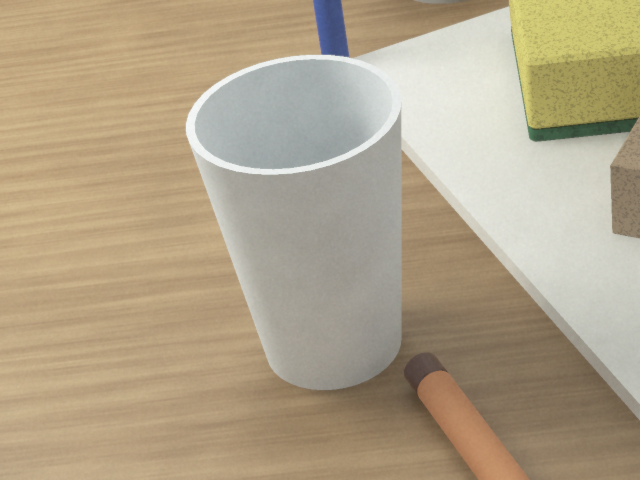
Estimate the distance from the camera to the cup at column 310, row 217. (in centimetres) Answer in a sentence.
From the viewpoint of this photo, the cup at column 310, row 217 is 52.1cm away.
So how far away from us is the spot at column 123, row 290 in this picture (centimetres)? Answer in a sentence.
The spot at column 123, row 290 lies at roughly 64.4cm from the camera.
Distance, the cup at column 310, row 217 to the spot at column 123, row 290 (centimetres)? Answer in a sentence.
The vector from the cup at column 310, row 217 to the spot at column 123, row 290 has a length of 14.8cm.
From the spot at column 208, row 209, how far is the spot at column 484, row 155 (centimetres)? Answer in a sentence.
A string stretched from the spot at column 208, row 209 to the spot at column 484, row 155 would measure 12.1cm.
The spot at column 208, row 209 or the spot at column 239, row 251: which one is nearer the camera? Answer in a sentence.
Looking at the spot at column 208, row 209 and the spot at column 239, row 251, what sits nearer the lens is the spot at column 239, row 251.
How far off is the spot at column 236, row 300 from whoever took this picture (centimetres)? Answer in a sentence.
From the lens, the spot at column 236, row 300 is about 62.8cm away.
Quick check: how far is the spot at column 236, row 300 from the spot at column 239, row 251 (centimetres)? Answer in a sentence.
In the real scene, the spot at column 236, row 300 and the spot at column 239, row 251 are separated by 8.5cm, point to point.
